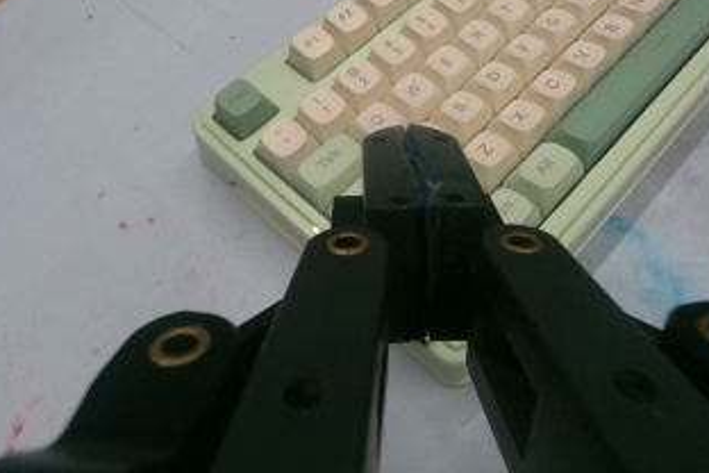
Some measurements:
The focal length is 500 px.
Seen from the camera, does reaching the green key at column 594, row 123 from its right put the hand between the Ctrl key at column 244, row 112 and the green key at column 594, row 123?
no
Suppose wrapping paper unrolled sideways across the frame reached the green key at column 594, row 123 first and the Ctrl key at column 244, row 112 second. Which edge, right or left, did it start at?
right
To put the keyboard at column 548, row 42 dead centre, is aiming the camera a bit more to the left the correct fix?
no
